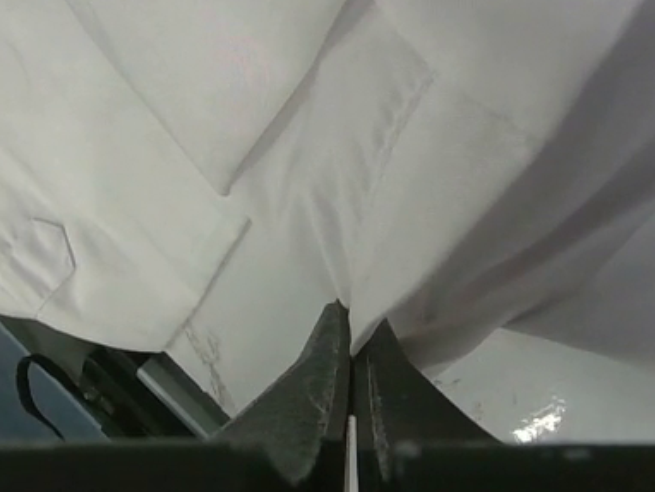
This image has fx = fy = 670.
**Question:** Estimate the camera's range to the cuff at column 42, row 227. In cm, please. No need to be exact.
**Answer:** 32 cm, roughly.

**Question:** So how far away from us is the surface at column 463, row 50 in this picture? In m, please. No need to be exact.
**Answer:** 0.14 m, roughly.

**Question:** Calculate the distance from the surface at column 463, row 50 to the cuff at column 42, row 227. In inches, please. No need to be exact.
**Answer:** Looks like 10 in.

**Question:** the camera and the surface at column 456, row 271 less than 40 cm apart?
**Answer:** yes

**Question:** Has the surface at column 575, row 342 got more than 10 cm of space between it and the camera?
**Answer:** yes

